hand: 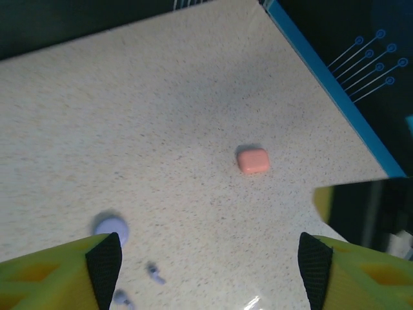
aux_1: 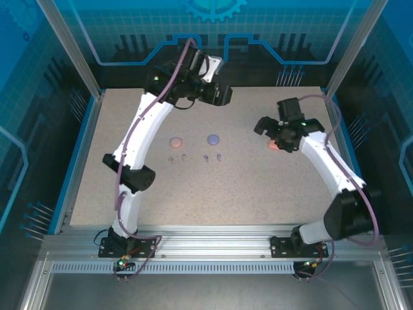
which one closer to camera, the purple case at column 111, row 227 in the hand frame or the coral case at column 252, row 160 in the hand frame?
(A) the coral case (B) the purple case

(B) the purple case

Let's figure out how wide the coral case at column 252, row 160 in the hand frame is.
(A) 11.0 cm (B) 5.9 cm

(B) 5.9 cm

